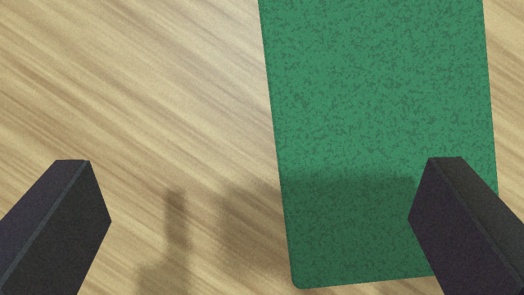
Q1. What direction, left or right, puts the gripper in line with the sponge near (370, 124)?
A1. Right.

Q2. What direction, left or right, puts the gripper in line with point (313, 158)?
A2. Right.

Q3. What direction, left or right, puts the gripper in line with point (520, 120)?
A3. Right.

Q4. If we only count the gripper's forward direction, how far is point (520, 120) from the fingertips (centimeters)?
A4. 6.0 cm.

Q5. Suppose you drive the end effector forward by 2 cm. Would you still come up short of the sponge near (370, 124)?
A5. Yep.

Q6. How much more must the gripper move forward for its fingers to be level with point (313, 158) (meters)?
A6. 0.028 m.

